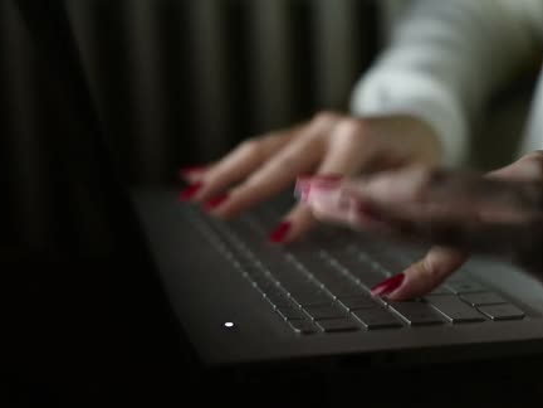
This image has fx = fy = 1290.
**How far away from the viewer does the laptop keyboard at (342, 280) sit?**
Roughly 93.3 cm

